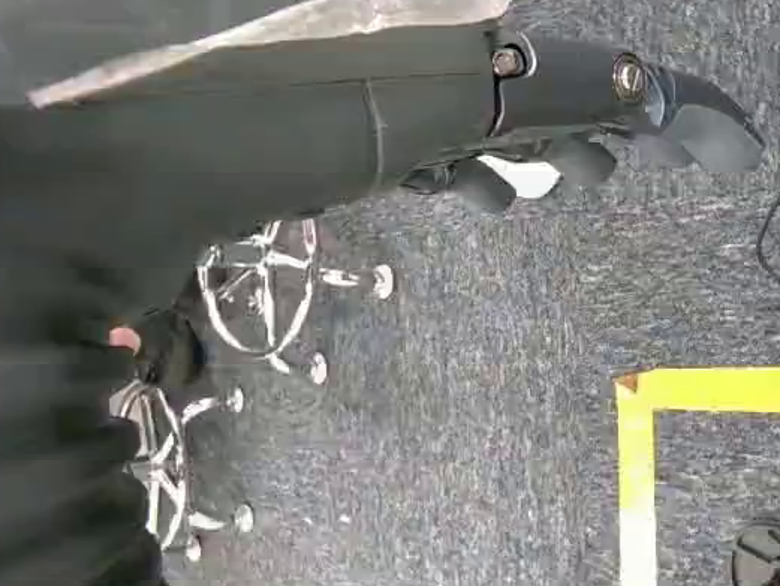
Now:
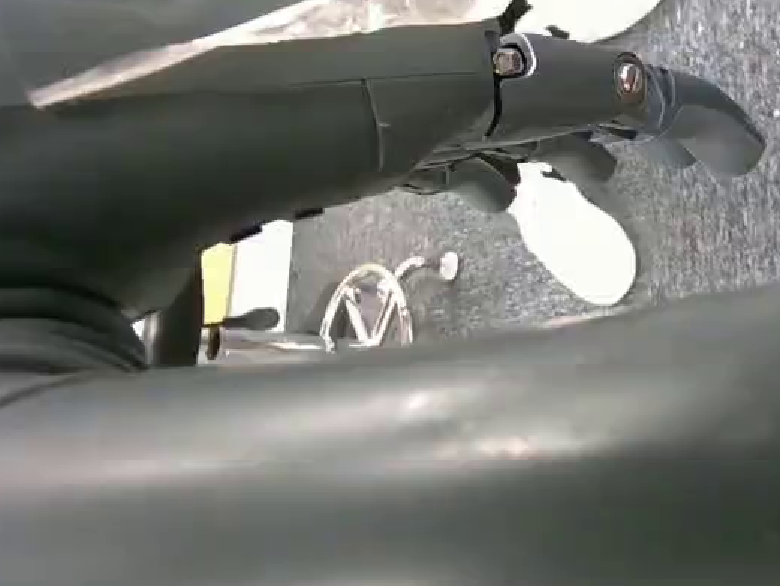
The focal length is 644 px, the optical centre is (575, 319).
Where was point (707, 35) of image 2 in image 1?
out of view
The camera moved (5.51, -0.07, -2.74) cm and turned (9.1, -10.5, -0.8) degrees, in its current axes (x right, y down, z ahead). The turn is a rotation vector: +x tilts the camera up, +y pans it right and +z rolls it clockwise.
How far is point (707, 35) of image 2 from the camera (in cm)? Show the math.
Same point in image 1: out of view, so can't triangulate
Estimated depth ≈ 74.8 cm
